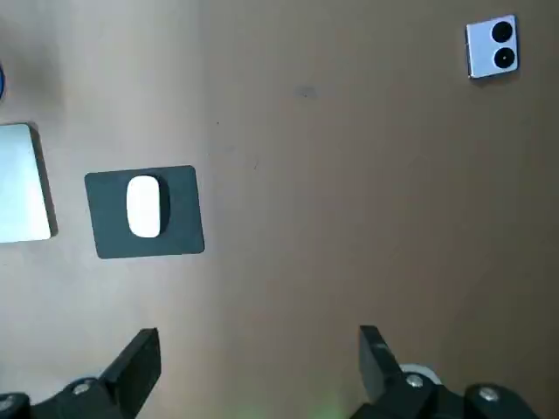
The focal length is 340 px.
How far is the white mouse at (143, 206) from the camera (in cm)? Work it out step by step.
Actual size ≈ 11.0 cm
Edge pixels: (143, 175), (143, 236)
Size in pixels = 236 - 175 = 61 px
Depth = focal length × actual size / size in pixels = 340 × 11.0 / 61 = 61.3 cm
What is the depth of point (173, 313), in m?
0.649
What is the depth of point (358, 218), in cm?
60.6
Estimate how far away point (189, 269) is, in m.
0.634
